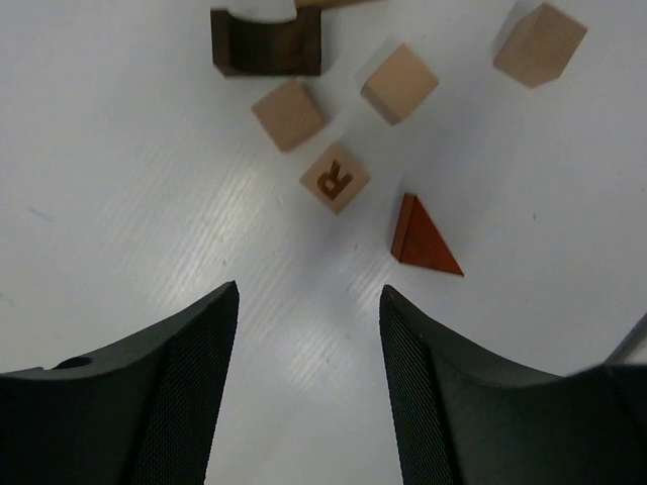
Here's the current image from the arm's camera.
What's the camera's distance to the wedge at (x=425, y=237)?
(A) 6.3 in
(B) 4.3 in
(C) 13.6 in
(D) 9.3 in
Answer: (D) 9.3 in
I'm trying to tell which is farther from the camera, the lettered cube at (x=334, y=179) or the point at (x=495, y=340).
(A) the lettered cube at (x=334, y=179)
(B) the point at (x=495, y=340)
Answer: (B) the point at (x=495, y=340)
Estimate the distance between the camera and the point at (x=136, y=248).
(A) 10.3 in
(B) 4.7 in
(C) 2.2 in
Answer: (A) 10.3 in
